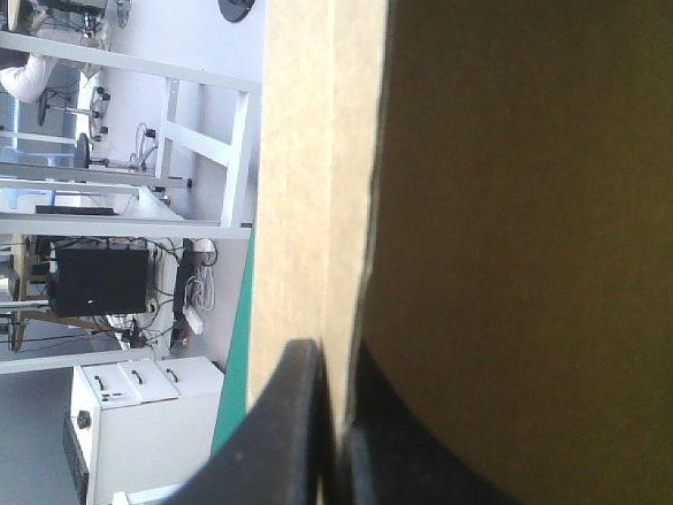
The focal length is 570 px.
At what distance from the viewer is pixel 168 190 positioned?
105.56 inches

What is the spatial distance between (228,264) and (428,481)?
7.173 ft

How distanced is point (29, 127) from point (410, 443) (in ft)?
13.299

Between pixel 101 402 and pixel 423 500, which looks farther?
pixel 101 402

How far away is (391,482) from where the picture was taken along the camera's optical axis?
0.070 metres

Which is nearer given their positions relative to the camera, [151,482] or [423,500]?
[423,500]

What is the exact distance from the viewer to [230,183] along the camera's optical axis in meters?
1.771

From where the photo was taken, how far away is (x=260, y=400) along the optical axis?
92 mm

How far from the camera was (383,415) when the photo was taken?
86 mm

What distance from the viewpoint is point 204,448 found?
6.872 feet

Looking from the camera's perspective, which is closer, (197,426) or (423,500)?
(423,500)

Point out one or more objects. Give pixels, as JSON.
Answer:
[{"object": "board", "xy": [511, 214]}]

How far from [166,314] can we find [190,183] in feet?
1.942

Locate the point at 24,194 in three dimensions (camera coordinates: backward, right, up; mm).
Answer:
(-2856, -1577, 292)

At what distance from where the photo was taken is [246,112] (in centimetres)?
169.2

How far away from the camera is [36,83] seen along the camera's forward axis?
130.94 inches

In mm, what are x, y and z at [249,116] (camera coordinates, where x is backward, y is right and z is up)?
(-1706, -265, 413)

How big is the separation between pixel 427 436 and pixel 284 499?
24mm
